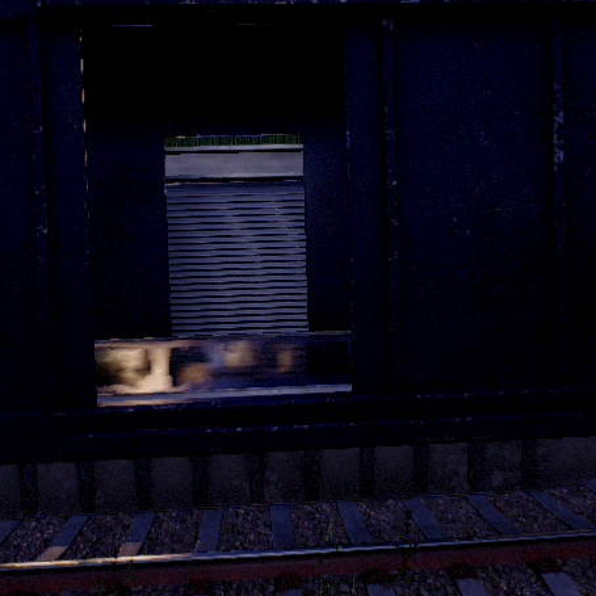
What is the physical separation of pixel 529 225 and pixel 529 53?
1.36m

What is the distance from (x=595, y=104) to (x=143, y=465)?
464 cm

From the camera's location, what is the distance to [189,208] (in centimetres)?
832

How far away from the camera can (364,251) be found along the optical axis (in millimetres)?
3331

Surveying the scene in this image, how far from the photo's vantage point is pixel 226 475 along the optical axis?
3558 mm

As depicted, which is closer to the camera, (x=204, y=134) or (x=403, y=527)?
(x=403, y=527)

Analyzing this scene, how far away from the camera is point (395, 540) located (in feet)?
14.5

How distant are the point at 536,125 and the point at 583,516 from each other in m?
4.11

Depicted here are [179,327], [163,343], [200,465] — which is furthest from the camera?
[179,327]

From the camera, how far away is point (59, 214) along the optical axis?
121 inches

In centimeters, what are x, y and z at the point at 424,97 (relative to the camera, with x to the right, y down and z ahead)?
(99, -158, 326)

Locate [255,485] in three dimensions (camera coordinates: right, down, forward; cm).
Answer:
(-37, 153, 357)

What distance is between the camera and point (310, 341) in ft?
18.5

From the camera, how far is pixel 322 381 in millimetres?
3892

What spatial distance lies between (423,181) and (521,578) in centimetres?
351

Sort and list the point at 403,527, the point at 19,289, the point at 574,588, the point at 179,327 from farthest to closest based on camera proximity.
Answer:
the point at 179,327, the point at 403,527, the point at 574,588, the point at 19,289

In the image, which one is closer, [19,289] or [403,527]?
[19,289]

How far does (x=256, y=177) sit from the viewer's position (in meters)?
8.14

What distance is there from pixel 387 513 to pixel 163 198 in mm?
4920

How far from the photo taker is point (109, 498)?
3478 mm

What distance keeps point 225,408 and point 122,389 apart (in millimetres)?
1089

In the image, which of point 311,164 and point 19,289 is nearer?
point 19,289

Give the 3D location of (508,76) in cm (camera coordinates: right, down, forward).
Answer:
(165, -175, 331)
